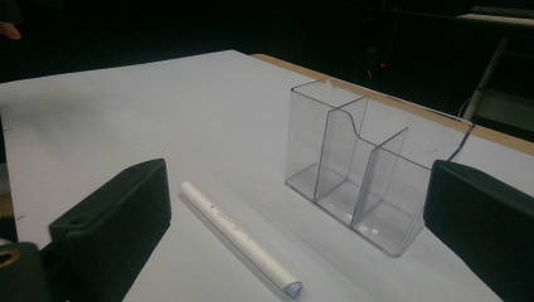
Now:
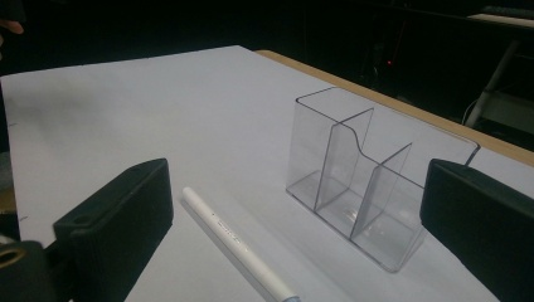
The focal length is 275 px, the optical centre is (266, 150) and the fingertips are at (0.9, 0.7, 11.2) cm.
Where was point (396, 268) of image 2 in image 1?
[398, 253]
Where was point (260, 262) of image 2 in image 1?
[260, 250]
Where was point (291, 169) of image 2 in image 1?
[289, 161]
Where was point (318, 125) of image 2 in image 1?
[314, 112]
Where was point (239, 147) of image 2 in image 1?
[236, 144]
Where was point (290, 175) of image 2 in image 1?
[288, 168]
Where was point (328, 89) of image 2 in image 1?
[323, 79]
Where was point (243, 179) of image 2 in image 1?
[241, 173]
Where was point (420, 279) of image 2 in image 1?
[422, 264]
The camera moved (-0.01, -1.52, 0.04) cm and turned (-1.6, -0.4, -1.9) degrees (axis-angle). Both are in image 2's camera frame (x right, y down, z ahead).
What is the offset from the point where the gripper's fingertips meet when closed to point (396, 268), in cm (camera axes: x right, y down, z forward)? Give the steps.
Same point in image 1: (398, 253)
Lens distortion: small
Corrected for the turn = (398, 253) rotated by (1.6, 0.4, 1.9) degrees = (396, 249)
Shift in y = 249 - 268 = -19 px
Pixels from centre = 249 - 150 = 99 px
Depth = (focal length × move down - pixels from centre × move ahead) / shift = (275 × (-1.52) - 99 × 0.04) / (-19) = (-418 - 3.96) / (-19) = -421.96 / (-19) = 22.2 cm
Right of the camera = (x - centre x) × depth / focal length = (396 - 266) × 22.2 / 275 = 10.5 cm
Down from the camera = (y - centre y) × depth / focal length = (268 - 150) × 22.2 / 275 = 9.5 cm
Offset = (right, down, depth) - fingertips = (10.5, 9.5, 22.2) - (0.9, 0.7, 11.2) = (9.6, 8.8, 11.0) cm
Would the fingertips close on that exact spot? no
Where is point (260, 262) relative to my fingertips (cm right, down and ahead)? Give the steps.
Same point in image 1: (260, 250)
Lens distortion: small
Corrected for the turn = (260, 250) rotated by (1.6, 0.4, 1.9) degrees = (259, 241)
Shift in y = 241 - 262 = -21 px
Pixels from centre = 241 - 150 = 91 px
Depth = (focal length × move down - pixels from centre × move ahead) / shift = (275 × (-1.52) - 91 × 0.04) / (-21) = (-418 - 3.64) / (-21) = -421.64 / (-21) = 20.1 cm
Right of the camera = (x - centre x) × depth / focal length = (260 - 266) × 20.1 / 275 = -0.4 cm
Down from the camera = (y - centre y) × depth / focal length = (262 - 150) × 20.1 / 275 = 8.2 cm
Offset = (right, down, depth) - fingertips = (-0.4, 8.2, 20.1) - (0.9, 0.7, 11.2) = (-1.3, 7.5, 8.9) cm
Would the fingertips close on that exact spot? no
